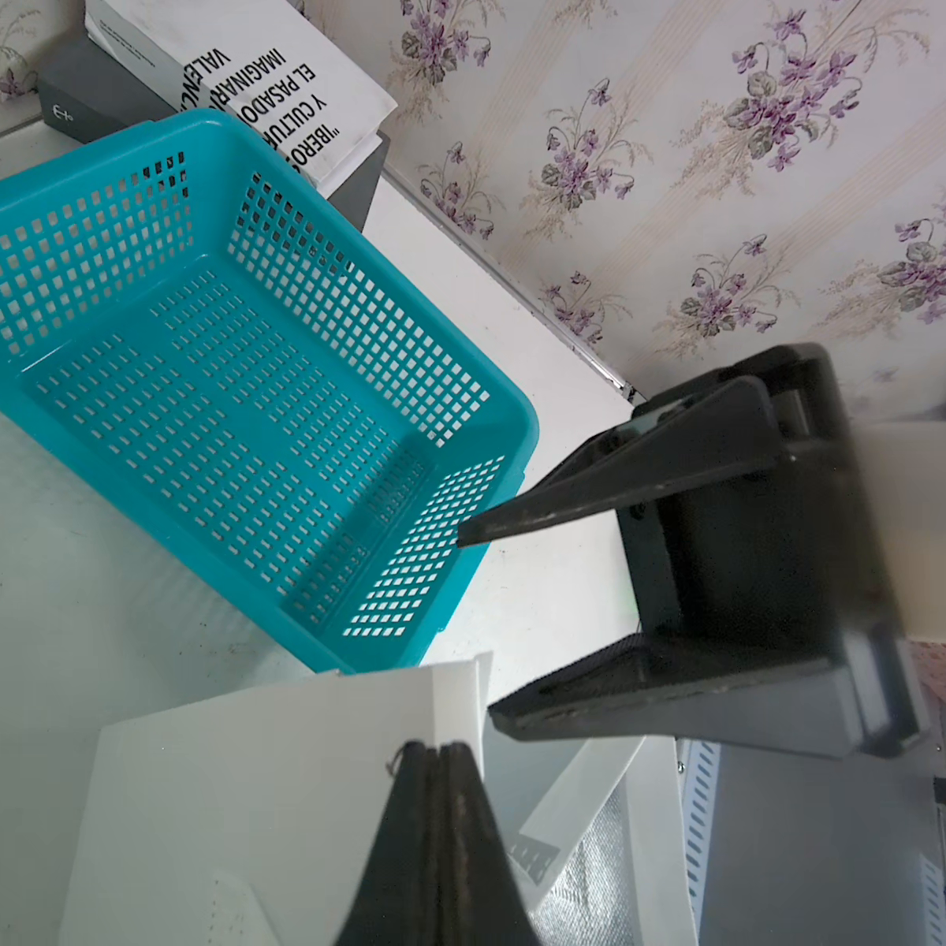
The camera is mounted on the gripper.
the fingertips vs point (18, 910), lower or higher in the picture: higher
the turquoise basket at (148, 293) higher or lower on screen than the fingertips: higher
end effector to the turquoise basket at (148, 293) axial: 0.382m
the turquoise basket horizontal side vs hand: left
